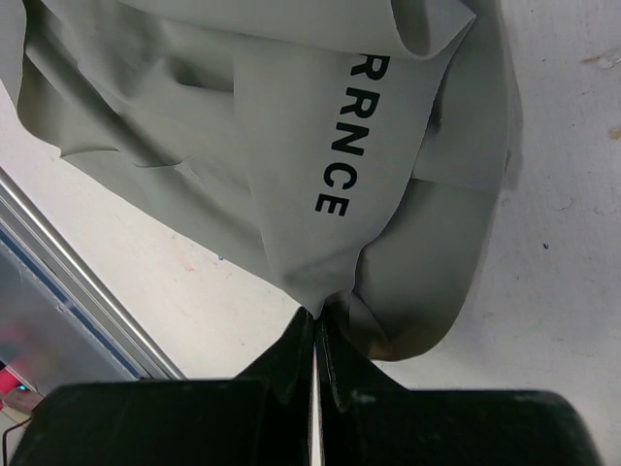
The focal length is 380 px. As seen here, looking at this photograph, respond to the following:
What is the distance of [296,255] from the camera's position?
11.6cm

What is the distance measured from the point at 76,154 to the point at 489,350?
0.181 m

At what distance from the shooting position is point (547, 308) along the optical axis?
4.29 inches

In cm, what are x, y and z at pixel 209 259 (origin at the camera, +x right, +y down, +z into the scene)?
(-5.0, 0.9, 17.3)

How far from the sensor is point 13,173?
0.689 feet

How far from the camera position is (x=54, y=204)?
211 millimetres

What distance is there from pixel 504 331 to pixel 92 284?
245mm

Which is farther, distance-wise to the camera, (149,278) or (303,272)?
(149,278)

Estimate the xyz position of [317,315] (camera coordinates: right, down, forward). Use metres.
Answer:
(0.000, 0.026, 0.130)

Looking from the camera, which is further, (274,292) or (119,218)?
(119,218)

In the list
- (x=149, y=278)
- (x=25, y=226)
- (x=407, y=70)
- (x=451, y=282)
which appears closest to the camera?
(x=407, y=70)

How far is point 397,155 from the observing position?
94 mm

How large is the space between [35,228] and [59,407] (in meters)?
0.255

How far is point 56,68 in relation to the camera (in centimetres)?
13.2

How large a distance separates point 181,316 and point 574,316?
7.60 inches

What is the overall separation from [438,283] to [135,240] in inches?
5.97

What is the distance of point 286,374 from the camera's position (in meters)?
0.079

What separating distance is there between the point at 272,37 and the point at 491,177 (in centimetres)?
6.2

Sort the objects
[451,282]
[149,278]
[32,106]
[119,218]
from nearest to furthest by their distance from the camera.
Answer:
1. [451,282]
2. [32,106]
3. [119,218]
4. [149,278]

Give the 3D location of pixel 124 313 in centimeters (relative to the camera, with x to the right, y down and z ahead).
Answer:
(-13.2, 5.0, 25.8)

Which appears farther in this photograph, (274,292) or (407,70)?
(274,292)

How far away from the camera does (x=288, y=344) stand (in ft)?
0.330

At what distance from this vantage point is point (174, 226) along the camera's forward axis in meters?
0.159
